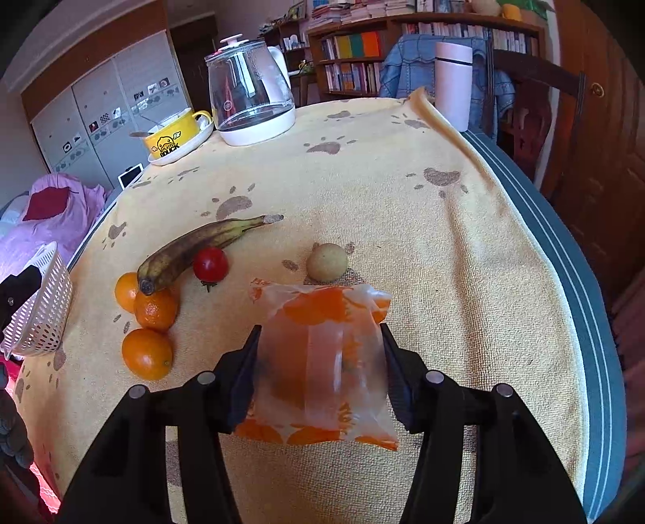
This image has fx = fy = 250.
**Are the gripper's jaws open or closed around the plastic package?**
The jaws are open, with one on each side of the package.

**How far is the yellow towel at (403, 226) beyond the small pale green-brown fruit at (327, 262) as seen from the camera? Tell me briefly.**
Around 3.5 centimetres deeper.

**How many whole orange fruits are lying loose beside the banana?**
There are three orange fruits beside the banana.

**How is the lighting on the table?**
Bright and fairly even.

